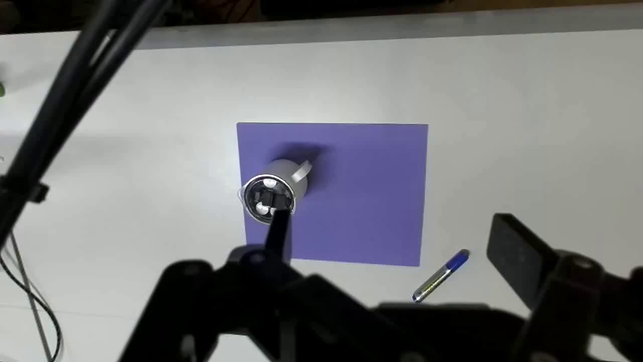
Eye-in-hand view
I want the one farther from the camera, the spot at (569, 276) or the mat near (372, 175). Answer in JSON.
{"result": "mat near (372, 175)"}
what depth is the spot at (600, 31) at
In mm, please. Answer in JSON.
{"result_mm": 525}
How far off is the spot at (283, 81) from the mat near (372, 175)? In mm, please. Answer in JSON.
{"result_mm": 219}
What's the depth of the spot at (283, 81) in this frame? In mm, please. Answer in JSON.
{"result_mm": 611}
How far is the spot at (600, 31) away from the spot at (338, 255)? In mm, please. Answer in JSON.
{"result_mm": 535}
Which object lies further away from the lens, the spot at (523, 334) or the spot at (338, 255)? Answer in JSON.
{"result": "spot at (338, 255)"}
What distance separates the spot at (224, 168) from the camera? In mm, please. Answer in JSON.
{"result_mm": 676}
